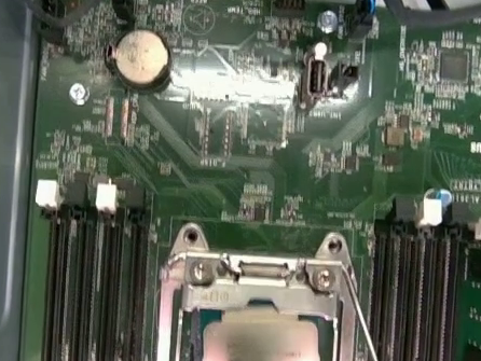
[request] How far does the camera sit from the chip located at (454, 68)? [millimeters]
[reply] 169 mm.
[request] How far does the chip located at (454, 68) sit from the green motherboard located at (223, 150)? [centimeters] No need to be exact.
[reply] 10 cm.
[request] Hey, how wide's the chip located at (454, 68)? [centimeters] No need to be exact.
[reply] 1 cm.
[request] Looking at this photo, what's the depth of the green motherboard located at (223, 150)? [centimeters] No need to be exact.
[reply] 17 cm.
